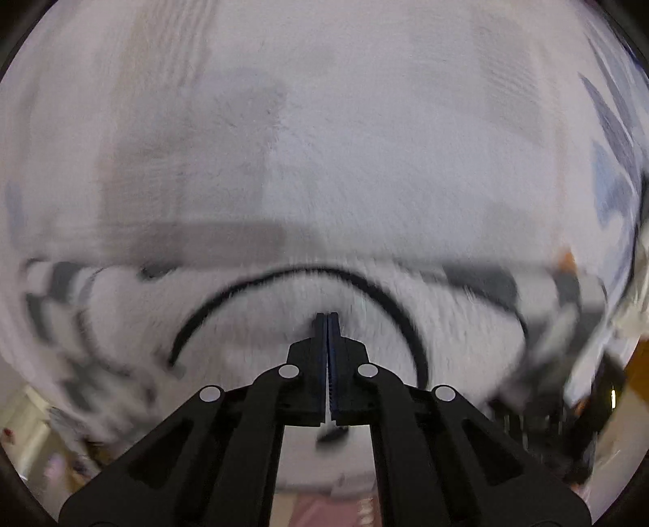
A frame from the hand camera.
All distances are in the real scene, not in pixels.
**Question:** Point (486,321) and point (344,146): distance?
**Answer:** I'd say 11.6 cm.

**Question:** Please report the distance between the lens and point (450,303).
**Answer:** Roughly 10.8 cm from the viewpoint.

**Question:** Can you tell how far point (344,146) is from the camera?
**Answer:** 9.4 cm from the camera.

